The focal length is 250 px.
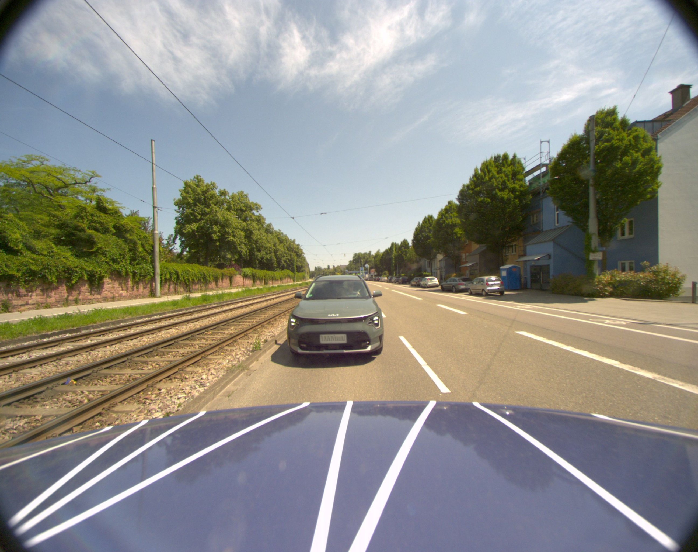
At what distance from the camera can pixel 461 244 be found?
34.7 metres

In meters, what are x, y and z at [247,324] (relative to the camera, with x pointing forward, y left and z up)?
(9.34, 3.92, -1.75)

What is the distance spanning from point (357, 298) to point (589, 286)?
1589cm

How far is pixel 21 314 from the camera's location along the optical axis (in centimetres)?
1071

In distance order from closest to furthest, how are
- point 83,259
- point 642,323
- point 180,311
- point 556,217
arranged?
point 642,323 < point 180,311 < point 83,259 < point 556,217

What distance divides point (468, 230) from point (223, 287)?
28621 millimetres

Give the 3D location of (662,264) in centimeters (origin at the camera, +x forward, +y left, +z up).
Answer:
(1434, -1825, 85)

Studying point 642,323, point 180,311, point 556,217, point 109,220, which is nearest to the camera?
point 642,323

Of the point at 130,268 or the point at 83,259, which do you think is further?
the point at 130,268

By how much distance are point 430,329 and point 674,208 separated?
61.4 ft

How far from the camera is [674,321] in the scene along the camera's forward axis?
846cm

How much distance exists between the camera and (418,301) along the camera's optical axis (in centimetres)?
1502

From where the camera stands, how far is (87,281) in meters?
13.5

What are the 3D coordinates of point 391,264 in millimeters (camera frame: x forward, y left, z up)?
(75846, -12719, 4377)

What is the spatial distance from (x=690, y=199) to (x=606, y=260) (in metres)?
5.30

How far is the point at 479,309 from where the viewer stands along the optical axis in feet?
37.7

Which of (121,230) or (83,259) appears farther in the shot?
(121,230)

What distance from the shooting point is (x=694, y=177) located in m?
14.2

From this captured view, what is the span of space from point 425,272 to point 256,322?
44.1m

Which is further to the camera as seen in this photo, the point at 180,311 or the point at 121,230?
the point at 121,230

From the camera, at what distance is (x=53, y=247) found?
1221 centimetres

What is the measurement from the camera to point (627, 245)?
15.9m

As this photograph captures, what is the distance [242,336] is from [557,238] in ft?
74.3
